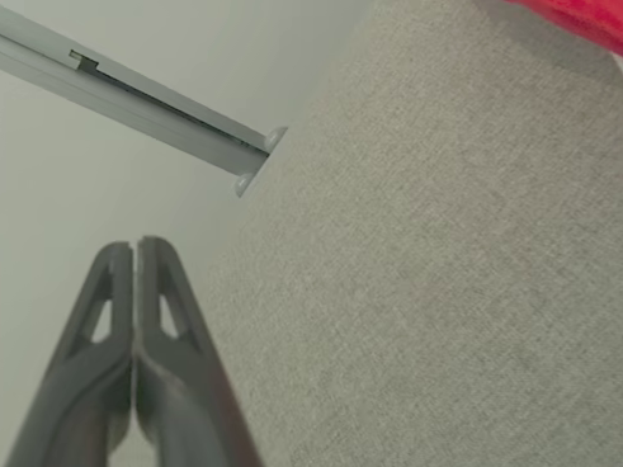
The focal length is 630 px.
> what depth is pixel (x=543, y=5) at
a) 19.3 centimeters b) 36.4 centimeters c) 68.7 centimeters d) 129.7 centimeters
a)
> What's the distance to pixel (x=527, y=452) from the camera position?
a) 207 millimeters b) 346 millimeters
a)
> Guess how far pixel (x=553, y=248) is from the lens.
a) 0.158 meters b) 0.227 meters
b)
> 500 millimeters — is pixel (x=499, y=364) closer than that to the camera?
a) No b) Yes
b)
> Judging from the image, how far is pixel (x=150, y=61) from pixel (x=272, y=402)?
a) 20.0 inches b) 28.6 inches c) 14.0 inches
a)
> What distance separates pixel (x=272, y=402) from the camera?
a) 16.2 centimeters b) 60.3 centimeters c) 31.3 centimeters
c)
